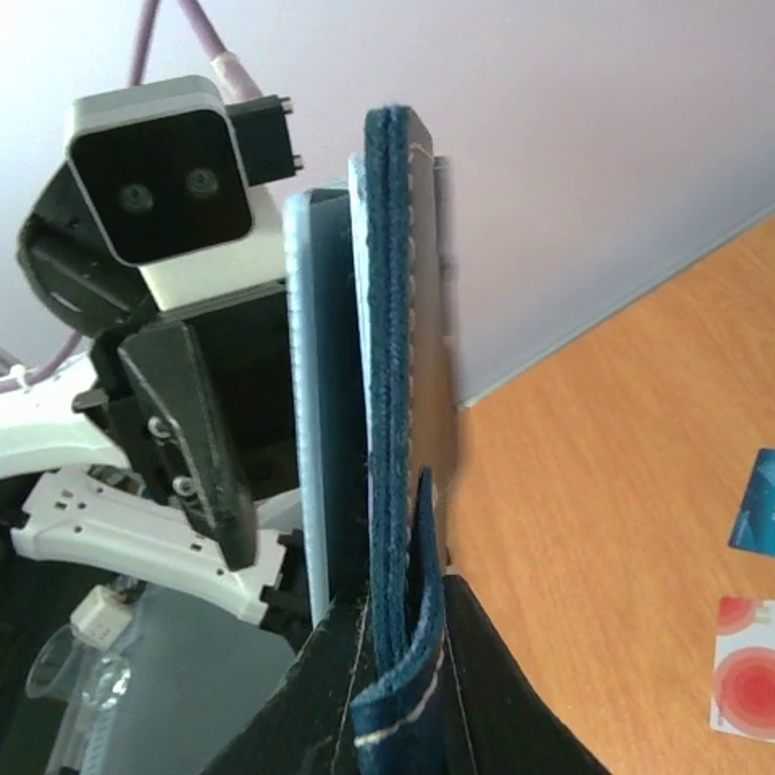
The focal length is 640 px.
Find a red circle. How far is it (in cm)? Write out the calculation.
Position in the image: (762, 693)
Opposite edges: (762, 648), (762, 737)
Size in the image = 737 - 648 = 89 px
Real size ~ 5.1 cm
Distance = focal length * real size / size in the image = 640 * 5.1 / 89 = 36.7 cm
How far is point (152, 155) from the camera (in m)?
0.165
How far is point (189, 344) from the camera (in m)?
0.178
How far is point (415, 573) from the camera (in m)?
0.076
